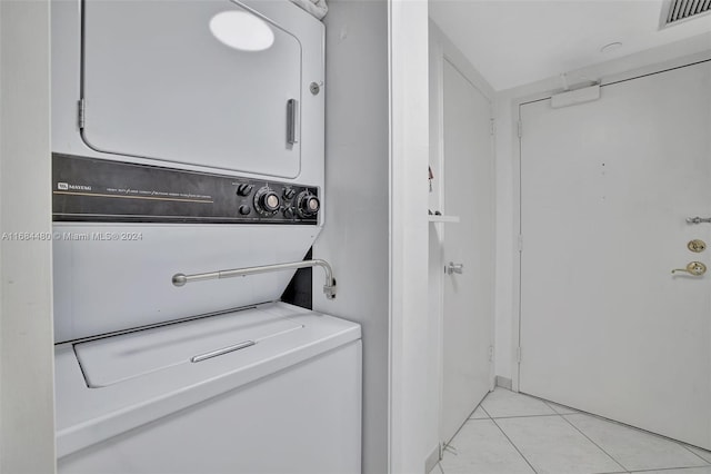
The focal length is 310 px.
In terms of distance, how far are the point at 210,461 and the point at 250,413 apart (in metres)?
0.12

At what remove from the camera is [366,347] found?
3.59 feet

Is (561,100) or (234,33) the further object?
(561,100)

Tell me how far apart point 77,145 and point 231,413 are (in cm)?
72

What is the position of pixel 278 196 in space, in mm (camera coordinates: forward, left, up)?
(1102, 279, 146)

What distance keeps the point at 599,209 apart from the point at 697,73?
37.0 inches

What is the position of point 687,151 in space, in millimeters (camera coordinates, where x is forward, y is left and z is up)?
(1927, -2093, 536)

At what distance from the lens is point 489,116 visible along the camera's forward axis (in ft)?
8.45

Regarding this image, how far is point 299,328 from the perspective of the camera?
1042 mm

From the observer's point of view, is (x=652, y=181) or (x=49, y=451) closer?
(x=49, y=451)

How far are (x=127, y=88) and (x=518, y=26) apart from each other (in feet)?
6.78

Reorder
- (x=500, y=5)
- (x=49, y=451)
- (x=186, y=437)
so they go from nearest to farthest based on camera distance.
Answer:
(x=49, y=451)
(x=186, y=437)
(x=500, y=5)

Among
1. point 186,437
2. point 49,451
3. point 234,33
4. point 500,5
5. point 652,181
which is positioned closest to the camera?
point 49,451

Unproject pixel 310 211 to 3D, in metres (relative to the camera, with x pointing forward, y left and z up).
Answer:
(1.17, 0.17, 0.10)

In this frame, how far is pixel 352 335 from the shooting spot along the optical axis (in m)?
1.06

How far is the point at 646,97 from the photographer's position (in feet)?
6.76

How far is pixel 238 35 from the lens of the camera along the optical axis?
978 mm

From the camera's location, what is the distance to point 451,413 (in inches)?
79.1

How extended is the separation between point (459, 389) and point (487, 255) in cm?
108

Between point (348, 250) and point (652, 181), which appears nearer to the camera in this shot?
point (348, 250)

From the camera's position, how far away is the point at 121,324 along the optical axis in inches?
36.4

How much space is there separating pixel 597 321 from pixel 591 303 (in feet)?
0.43

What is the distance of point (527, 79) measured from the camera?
246cm
